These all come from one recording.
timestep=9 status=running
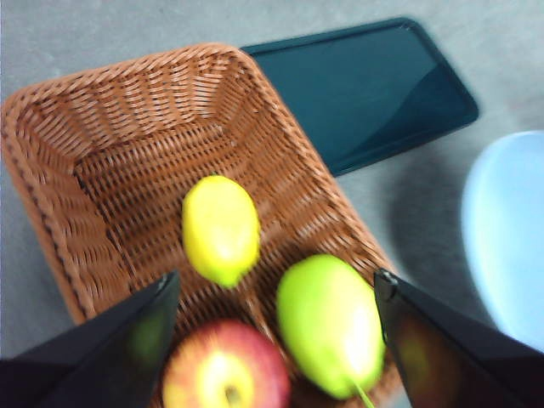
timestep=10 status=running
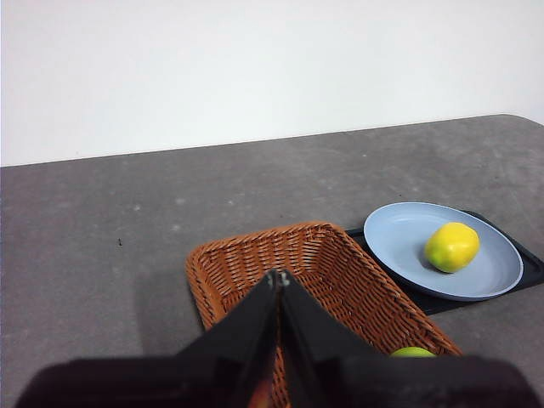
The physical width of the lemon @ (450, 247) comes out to 6.7 cm.
